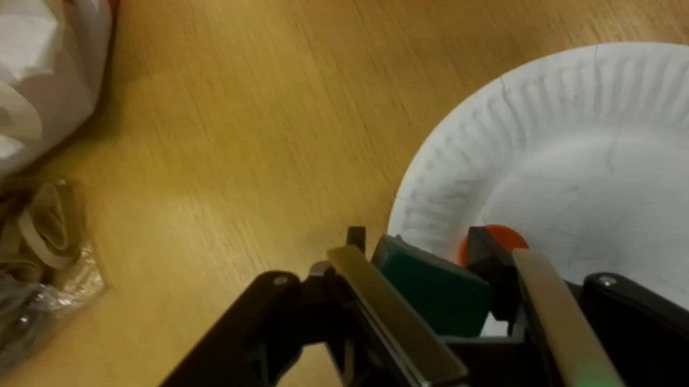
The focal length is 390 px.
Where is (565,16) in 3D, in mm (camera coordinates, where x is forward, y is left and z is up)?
(217, -120, 98)

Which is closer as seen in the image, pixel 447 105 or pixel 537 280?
pixel 537 280

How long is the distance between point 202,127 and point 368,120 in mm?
123

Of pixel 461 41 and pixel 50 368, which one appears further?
pixel 50 368

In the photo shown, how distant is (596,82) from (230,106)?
8.81 inches

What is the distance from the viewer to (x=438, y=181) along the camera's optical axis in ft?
0.754

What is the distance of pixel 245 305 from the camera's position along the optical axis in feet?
0.337

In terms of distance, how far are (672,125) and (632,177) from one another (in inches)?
1.22

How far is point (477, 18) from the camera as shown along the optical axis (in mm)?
230

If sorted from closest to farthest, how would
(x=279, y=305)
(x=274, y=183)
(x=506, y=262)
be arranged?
(x=279, y=305), (x=506, y=262), (x=274, y=183)

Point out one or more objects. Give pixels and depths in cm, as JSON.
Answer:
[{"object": "white paper plate", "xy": [581, 177], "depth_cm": 21.1}, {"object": "dark green block", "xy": [436, 290], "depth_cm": 13.3}]

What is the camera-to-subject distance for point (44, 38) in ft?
0.680

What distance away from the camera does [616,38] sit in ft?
0.687

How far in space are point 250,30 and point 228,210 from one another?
0.126 m

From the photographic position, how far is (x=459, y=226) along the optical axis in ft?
0.750

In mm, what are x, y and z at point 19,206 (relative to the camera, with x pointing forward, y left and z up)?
(298, 247, -8)

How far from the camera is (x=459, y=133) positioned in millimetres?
226

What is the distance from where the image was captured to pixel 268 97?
0.269 m
